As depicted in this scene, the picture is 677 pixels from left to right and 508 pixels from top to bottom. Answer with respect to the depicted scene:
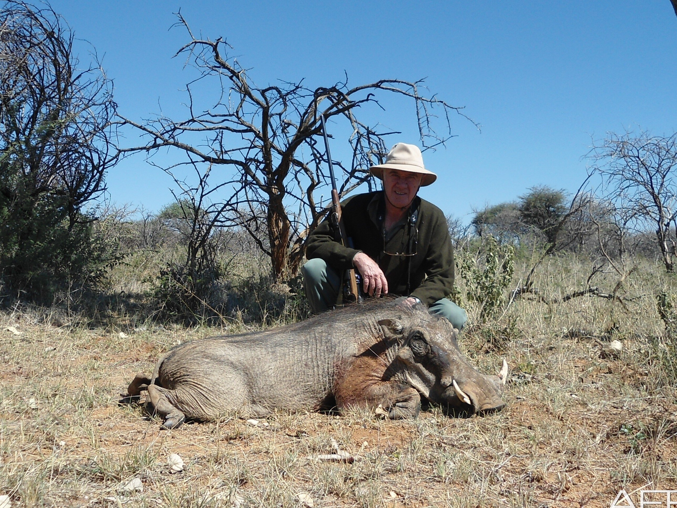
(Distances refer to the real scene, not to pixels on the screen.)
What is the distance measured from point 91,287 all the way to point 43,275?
0.89 m

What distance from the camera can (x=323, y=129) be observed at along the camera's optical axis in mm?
6895

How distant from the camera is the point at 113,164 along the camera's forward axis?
28.3 feet

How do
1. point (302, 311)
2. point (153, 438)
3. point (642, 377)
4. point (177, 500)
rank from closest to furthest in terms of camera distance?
point (177, 500)
point (153, 438)
point (642, 377)
point (302, 311)

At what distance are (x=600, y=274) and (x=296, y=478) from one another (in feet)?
23.4

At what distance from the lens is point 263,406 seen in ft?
13.7

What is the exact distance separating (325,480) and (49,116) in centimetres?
686

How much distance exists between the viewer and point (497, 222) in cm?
2179

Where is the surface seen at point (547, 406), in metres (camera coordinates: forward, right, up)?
(4.31, 1.45, -1.07)

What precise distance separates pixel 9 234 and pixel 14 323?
1379 millimetres

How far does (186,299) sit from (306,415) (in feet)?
13.2

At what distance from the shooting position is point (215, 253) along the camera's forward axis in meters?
8.47

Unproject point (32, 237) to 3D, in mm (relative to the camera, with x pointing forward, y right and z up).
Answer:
(7729, -4134, 216)

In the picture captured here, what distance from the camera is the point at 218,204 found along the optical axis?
7.99 meters

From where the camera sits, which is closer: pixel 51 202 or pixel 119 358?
pixel 119 358

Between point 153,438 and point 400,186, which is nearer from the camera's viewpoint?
point 153,438

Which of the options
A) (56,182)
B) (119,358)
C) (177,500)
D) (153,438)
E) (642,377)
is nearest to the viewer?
(177,500)

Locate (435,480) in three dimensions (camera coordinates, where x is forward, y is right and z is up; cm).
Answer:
(325, 51, -121)

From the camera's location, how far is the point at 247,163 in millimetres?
7874

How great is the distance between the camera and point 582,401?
444 cm

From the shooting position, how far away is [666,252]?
9850 millimetres

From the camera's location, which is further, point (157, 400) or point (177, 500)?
point (157, 400)

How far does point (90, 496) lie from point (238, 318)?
13.5ft
